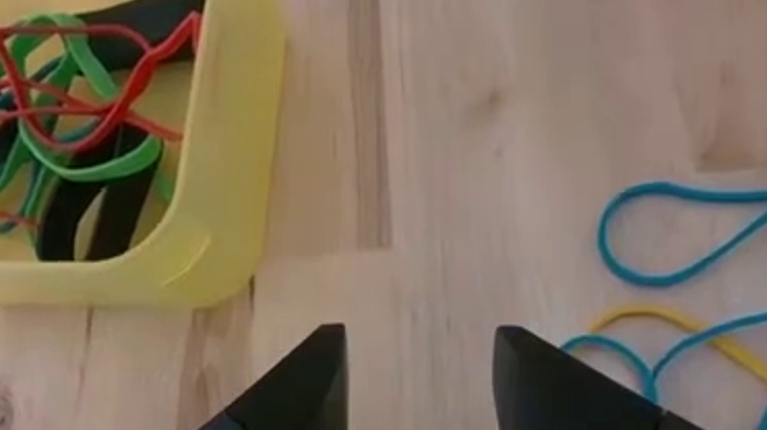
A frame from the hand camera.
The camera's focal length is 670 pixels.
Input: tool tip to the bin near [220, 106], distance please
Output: 8.9 cm
